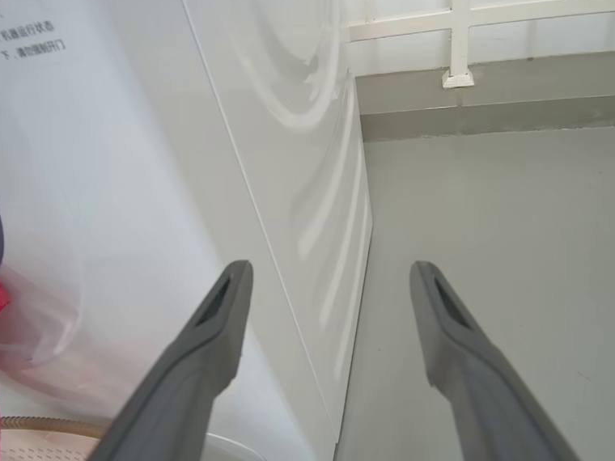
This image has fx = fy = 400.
In this image, the depth of the spot at (490, 163) is roughly 896 millimeters.
Comparing the spot at (291, 266) and the spot at (600, 14), the more distant object is the spot at (600, 14).
Going straight from the spot at (291, 266) to the spot at (600, 14) covers 1204 millimeters.
Of the spot at (371, 42) and the spot at (162, 16), the shallower in depth is the spot at (162, 16).
